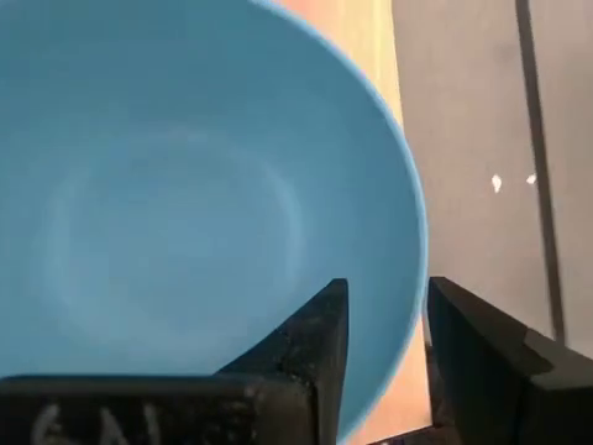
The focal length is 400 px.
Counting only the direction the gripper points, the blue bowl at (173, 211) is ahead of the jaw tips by 70 millimeters.
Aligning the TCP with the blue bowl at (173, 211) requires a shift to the left.
